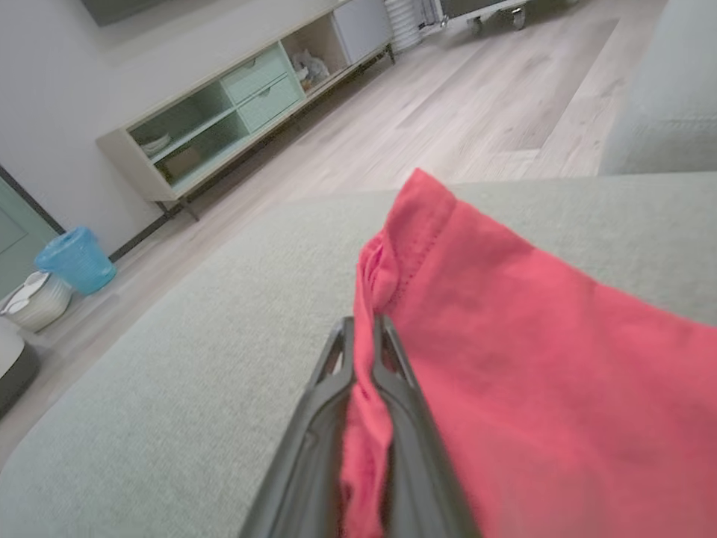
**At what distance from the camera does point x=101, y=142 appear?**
Point x=101, y=142 lies at roughly 176.0 centimeters from the camera.

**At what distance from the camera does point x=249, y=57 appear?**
Point x=249, y=57 lies at roughly 193.0 centimeters from the camera.

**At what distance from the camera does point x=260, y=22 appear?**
Point x=260, y=22 lies at roughly 236.0 centimeters from the camera.

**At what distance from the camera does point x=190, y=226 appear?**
Point x=190, y=226 lies at roughly 187.3 centimeters from the camera.

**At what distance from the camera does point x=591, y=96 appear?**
Point x=591, y=96 lies at roughly 121.6 centimeters from the camera.

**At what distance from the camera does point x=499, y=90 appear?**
Point x=499, y=90 lies at roughly 157.5 centimeters from the camera.

